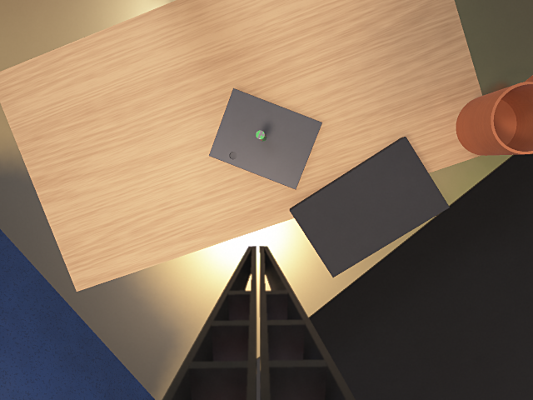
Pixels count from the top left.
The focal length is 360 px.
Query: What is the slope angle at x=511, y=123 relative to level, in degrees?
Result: 1
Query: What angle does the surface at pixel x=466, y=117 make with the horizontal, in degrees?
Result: 90
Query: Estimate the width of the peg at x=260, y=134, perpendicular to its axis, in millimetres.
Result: 11
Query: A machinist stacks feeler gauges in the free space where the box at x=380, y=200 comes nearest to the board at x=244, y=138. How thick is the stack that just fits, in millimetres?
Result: 18
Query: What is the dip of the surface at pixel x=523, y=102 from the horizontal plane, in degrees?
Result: 90
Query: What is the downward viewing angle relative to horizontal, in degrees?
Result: 83
